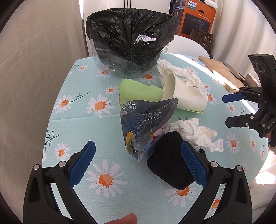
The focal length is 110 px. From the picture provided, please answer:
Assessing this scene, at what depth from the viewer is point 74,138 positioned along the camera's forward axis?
178 millimetres

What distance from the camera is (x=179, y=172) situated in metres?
0.116

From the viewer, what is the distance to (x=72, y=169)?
60 mm

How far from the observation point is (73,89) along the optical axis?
25.7 cm

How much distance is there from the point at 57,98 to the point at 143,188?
0.297 meters

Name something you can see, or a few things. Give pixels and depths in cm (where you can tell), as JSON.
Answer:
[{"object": "wooden cutting board", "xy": [219, 72], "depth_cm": 34.8}, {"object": "orange box", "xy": [196, 17]}, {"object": "green torn cup", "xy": [138, 91], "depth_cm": 14.0}, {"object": "daisy-print table", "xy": [82, 124], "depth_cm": 19.8}, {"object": "foil snack wrapper", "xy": [147, 124], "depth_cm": 12.8}, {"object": "black bag", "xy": [130, 36], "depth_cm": 16.7}]

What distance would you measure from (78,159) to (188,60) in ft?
1.652

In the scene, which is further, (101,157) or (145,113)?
(101,157)

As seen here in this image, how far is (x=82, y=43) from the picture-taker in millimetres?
882

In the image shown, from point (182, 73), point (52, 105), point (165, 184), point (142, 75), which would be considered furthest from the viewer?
point (52, 105)

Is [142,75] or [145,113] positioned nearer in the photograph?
[145,113]

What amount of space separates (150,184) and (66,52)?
0.888m

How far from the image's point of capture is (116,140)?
184 millimetres

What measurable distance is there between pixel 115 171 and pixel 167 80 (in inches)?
7.76

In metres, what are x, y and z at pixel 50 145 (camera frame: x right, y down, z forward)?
(-0.184, 0.071, 0.160)

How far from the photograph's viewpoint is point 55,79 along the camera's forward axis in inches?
19.05

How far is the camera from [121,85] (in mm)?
148

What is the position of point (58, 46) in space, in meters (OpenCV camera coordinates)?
(-0.514, -0.427, 0.446)
